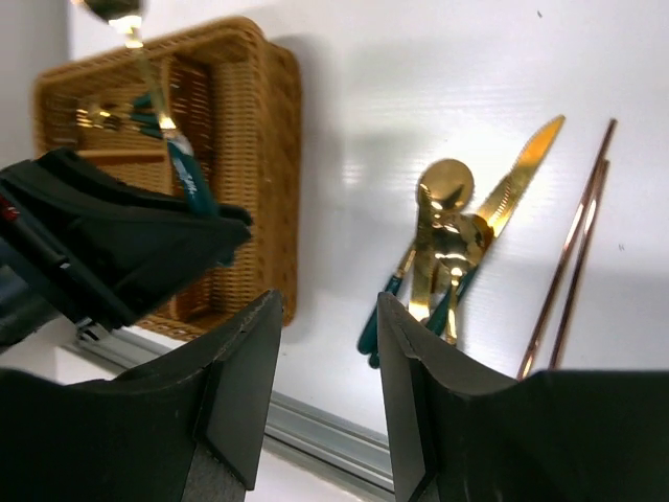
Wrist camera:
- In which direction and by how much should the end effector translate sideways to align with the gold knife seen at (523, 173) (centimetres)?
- Right: 13.2 cm
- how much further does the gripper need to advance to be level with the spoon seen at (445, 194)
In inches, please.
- 6.1 in
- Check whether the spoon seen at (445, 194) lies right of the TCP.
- Yes
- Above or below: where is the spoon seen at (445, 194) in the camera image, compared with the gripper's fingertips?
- Above
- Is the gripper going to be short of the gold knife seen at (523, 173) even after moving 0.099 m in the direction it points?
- Yes
